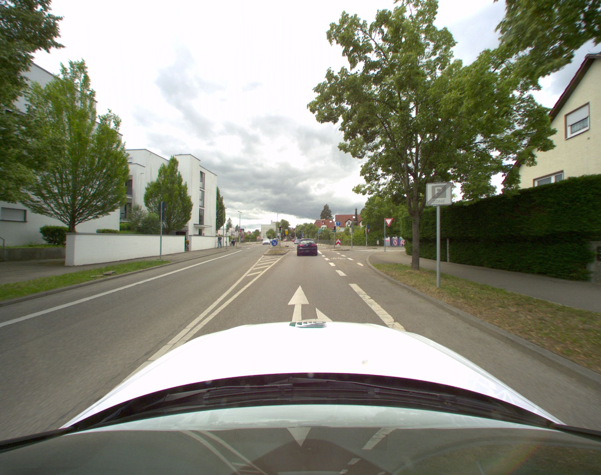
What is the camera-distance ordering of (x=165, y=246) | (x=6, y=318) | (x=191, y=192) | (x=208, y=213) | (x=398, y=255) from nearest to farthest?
(x=6, y=318) < (x=398, y=255) < (x=165, y=246) < (x=191, y=192) < (x=208, y=213)

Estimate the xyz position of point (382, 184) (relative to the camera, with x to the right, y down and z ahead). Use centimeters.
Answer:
(356, -234, 1025)

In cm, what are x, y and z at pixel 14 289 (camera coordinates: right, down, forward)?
(-854, 154, 663)

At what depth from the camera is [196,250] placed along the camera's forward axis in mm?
25177

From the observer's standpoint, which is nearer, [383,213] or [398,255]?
[398,255]

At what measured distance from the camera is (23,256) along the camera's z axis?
1202 centimetres

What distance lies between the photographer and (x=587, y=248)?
6.32m

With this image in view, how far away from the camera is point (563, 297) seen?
16.4 feet

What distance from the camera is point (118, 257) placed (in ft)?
44.9

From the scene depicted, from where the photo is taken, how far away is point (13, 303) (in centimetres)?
544

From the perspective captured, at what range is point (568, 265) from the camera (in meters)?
6.61

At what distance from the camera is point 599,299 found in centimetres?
471

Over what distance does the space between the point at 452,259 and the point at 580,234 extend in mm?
5266

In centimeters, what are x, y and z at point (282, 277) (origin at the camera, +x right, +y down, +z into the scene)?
(-83, 155, 850)

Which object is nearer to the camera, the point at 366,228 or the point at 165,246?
the point at 165,246

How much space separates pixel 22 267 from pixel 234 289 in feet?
36.0

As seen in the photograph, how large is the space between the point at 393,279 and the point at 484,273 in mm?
3477

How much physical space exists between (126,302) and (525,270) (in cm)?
1243

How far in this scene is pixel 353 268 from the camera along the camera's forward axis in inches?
420

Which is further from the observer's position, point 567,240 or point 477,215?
point 477,215

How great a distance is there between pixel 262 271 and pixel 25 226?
15299mm

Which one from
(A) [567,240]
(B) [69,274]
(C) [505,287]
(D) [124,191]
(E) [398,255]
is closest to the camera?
(C) [505,287]

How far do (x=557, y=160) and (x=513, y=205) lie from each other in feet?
26.9
